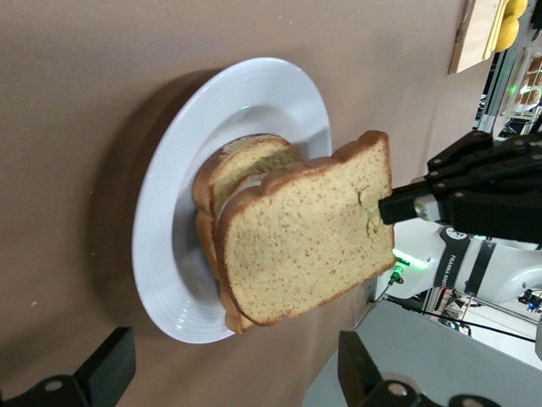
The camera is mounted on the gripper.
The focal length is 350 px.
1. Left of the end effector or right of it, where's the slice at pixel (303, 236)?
right
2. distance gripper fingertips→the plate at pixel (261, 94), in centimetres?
16.1
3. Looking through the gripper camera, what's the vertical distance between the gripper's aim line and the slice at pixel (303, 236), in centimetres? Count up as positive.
+4.0
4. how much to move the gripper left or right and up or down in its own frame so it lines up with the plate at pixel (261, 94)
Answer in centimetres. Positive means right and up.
+1.2, +13.9
